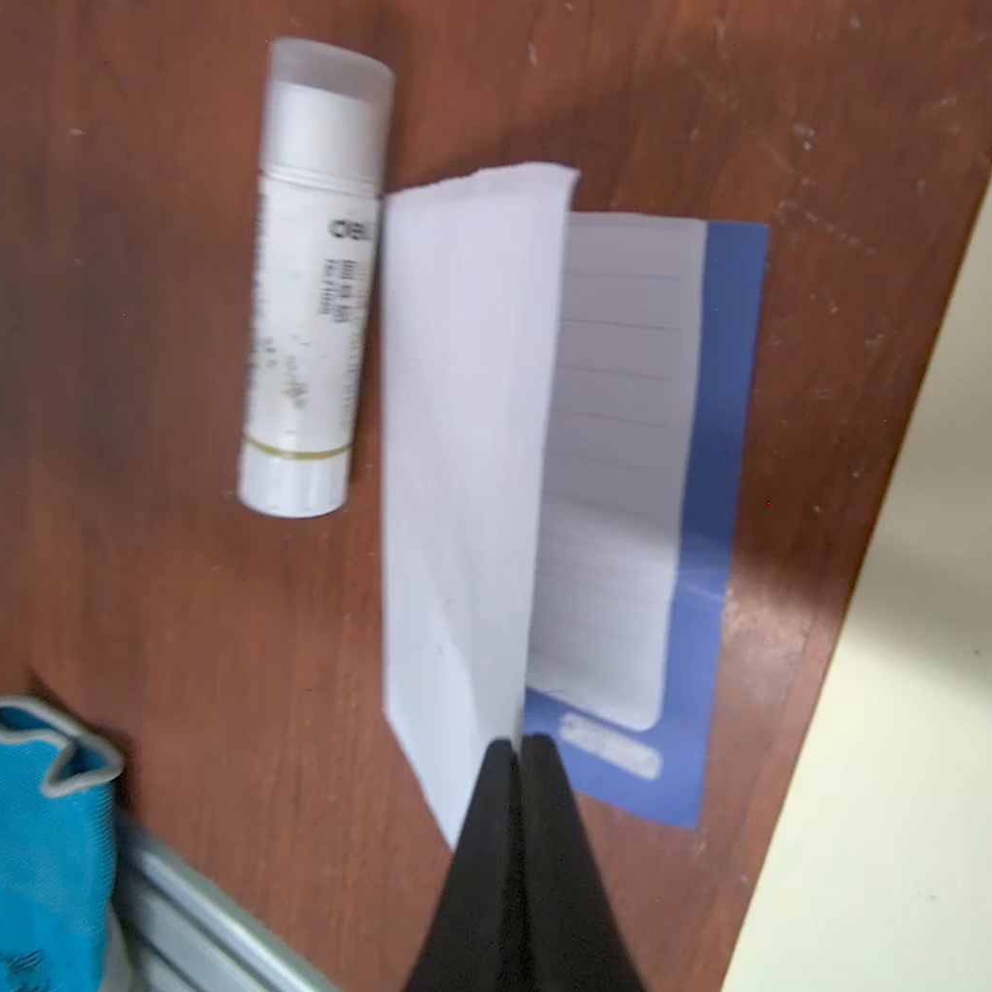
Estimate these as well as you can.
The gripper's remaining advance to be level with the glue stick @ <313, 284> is 75 mm.
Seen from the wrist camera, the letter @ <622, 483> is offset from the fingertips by 24 mm right.
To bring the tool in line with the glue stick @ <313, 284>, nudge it left.
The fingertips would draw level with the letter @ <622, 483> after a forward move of 55 mm.
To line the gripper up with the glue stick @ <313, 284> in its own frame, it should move 42 mm left and 47 mm up.
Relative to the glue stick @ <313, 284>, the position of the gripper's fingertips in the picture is lower.
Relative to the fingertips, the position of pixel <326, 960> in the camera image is lower.
